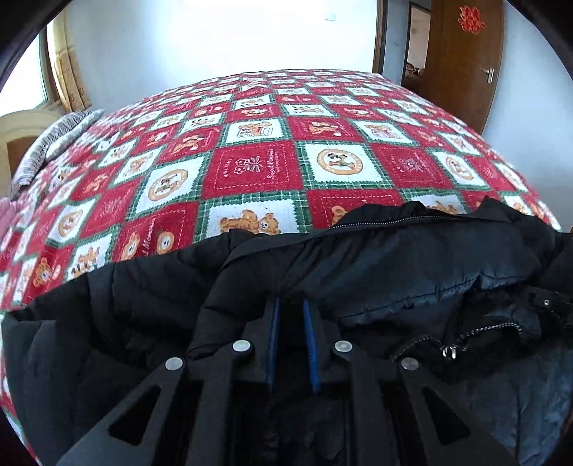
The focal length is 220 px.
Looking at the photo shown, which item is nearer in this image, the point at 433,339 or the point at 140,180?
the point at 433,339

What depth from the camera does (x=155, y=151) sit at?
273mm

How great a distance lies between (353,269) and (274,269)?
40mm

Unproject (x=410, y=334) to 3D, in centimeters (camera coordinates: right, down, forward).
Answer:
(7.1, 5.1, 10.7)

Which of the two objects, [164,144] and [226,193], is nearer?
[226,193]

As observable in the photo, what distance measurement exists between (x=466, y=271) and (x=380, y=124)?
293 mm

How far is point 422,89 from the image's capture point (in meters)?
1.677

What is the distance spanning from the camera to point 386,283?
11.0cm

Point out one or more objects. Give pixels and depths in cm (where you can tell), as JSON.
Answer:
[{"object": "brown door", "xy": [462, 65]}, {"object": "striped pillow", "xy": [40, 149]}, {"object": "black padded jacket", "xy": [394, 269], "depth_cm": 11.0}]

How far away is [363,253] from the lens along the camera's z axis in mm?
110

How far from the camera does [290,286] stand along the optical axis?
0.110 m

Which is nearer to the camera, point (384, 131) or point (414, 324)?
point (414, 324)

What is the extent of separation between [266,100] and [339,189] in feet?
1.073

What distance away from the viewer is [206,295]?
0.380ft

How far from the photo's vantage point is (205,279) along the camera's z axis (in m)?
0.120

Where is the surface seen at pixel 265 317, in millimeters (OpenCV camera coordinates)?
(-10, 31, 93)

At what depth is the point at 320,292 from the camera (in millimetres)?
109

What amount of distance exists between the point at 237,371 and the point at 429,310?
0.110m
